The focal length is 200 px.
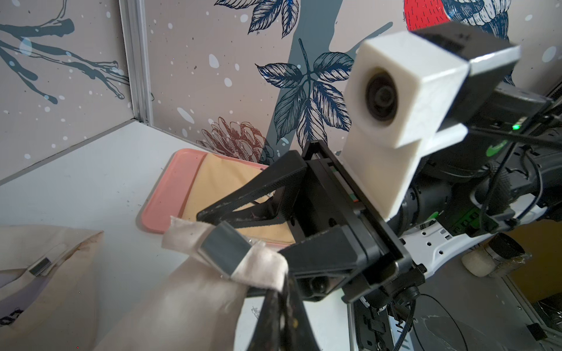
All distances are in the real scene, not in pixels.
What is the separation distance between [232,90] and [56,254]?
19.39 inches

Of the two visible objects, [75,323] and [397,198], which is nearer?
[397,198]

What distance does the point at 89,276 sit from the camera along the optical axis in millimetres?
296

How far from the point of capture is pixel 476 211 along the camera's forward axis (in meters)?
0.158

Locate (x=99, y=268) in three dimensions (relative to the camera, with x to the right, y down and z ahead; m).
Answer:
(-0.293, 0.147, 0.320)

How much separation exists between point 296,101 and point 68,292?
22.49 inches

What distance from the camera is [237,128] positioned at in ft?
2.141

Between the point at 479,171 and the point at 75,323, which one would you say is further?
the point at 75,323

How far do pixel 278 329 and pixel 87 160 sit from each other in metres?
0.611

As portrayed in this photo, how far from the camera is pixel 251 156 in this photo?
700 millimetres

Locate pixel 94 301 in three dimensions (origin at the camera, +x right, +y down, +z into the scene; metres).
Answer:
(-0.270, 0.177, 0.287)

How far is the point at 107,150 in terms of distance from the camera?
1.662 ft

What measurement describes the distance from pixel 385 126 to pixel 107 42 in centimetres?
74.4

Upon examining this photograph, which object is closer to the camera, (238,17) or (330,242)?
(330,242)

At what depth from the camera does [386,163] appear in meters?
0.103

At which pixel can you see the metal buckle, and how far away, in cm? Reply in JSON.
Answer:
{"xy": [225, 252], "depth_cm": 9.6}

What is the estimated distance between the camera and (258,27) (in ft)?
1.613

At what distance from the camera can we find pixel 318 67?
1.688ft
